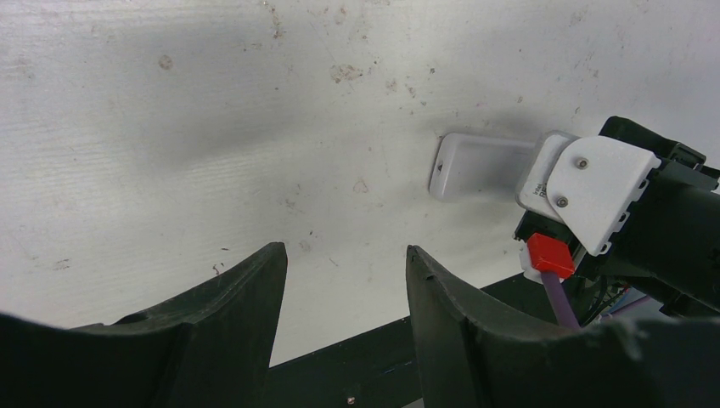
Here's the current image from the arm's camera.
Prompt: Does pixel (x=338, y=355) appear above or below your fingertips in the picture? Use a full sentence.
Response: In the picture, pixel (x=338, y=355) is below the fingertips.

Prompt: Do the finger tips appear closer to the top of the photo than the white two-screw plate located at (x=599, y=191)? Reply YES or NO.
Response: NO.

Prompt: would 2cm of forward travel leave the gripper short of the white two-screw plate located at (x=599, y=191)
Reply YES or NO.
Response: YES

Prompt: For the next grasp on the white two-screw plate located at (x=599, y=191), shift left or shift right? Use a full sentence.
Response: The white two-screw plate located at (x=599, y=191) is positioned to the gripper's right.

